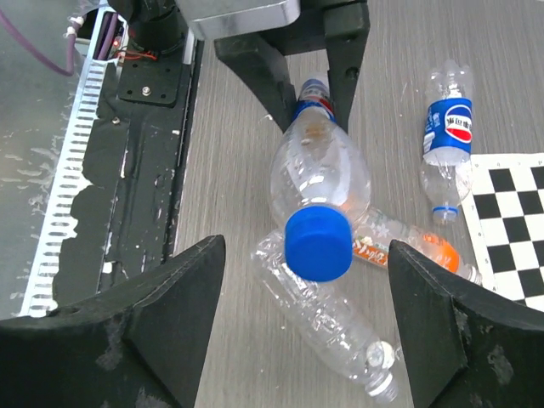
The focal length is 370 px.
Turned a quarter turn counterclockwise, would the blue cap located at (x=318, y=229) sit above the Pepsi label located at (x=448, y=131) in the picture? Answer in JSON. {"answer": "no"}
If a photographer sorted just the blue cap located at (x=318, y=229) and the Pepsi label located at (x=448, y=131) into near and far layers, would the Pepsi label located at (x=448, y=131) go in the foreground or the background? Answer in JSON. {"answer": "the background"}
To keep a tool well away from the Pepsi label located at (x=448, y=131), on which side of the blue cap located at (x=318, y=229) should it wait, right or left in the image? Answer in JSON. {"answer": "left"}
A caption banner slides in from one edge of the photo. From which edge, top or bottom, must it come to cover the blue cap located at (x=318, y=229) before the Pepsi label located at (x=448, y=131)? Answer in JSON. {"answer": "bottom"}
